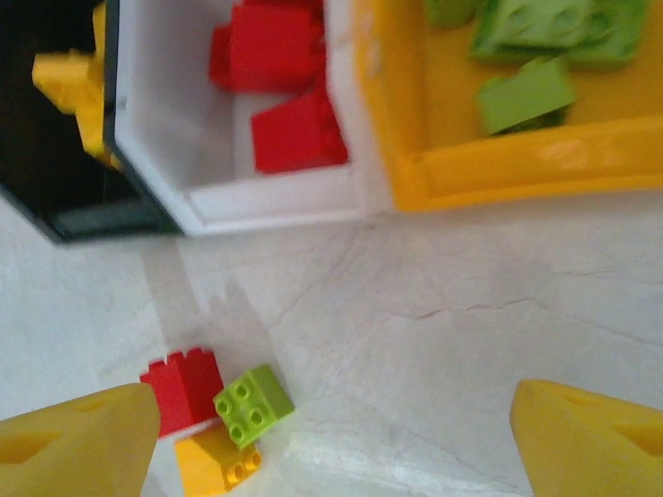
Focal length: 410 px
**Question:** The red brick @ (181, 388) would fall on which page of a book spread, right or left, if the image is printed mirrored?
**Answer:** right

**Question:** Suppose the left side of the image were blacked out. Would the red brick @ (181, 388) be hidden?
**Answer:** yes

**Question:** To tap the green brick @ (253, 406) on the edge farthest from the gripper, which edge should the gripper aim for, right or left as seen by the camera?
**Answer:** left

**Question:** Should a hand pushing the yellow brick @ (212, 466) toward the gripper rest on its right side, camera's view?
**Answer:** no

